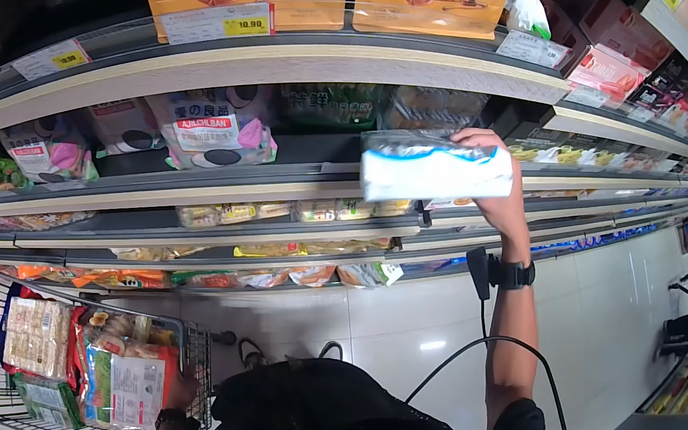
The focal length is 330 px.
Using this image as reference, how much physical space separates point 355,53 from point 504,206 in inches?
9.62

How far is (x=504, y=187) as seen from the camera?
1.011 ft

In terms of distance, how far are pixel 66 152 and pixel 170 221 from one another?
33.8 cm

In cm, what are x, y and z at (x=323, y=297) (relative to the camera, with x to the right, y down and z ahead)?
(-9.2, 38.6, 148.6)

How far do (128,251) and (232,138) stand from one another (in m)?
0.702

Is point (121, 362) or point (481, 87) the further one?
point (121, 362)

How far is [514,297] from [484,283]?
5.3 cm

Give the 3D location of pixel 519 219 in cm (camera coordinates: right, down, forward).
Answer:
(21.7, 0.7, 36.1)

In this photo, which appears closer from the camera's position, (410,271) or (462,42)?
(462,42)

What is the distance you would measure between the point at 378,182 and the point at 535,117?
0.278 m

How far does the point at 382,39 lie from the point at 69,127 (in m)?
0.461

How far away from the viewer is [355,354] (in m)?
1.410

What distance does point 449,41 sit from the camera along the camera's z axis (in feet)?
0.909

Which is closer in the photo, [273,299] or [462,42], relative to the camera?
[462,42]

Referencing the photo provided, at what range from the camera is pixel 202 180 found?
48.5cm

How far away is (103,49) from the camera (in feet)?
0.711

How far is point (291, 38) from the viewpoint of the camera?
0.249m

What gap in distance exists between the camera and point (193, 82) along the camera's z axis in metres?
0.248

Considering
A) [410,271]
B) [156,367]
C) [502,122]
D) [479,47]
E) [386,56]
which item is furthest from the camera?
[410,271]

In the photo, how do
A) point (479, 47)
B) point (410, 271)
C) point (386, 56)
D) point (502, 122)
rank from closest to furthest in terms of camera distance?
point (386, 56) → point (479, 47) → point (502, 122) → point (410, 271)

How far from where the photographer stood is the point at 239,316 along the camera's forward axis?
4.567ft

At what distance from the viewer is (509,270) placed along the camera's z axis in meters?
0.377

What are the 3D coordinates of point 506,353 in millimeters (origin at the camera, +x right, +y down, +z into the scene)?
(221, 182, 368)
